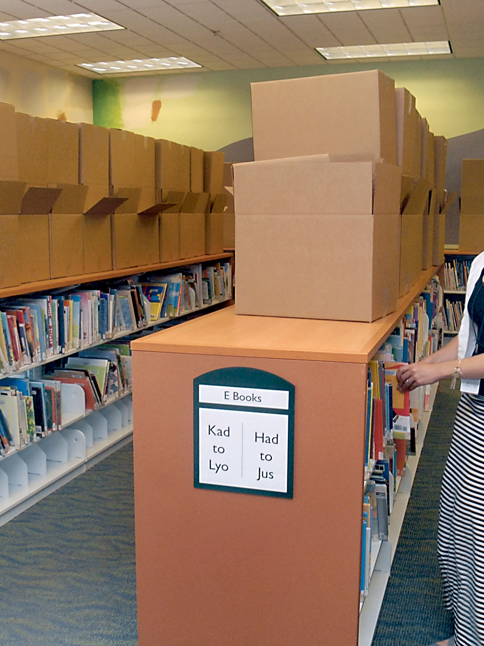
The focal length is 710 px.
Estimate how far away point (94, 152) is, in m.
3.76
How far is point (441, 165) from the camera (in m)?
4.51
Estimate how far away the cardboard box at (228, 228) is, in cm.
560.2
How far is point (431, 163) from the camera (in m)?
3.67
